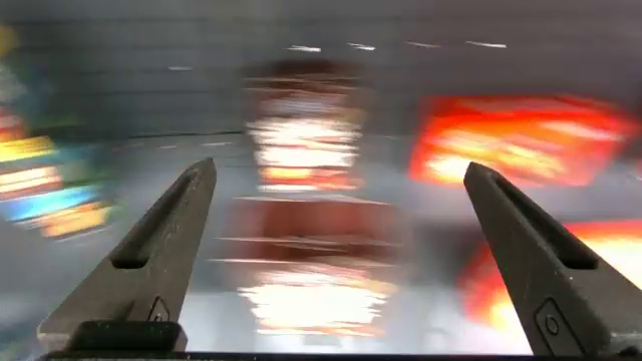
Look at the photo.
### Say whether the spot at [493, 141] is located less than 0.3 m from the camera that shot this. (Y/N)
N

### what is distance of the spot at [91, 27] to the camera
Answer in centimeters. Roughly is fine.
about 29 cm

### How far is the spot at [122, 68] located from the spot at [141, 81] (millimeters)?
about 20 mm

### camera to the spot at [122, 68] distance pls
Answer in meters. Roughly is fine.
about 0.32 m

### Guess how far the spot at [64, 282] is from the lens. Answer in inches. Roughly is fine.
about 14 in

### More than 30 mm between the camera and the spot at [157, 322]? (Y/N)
Y

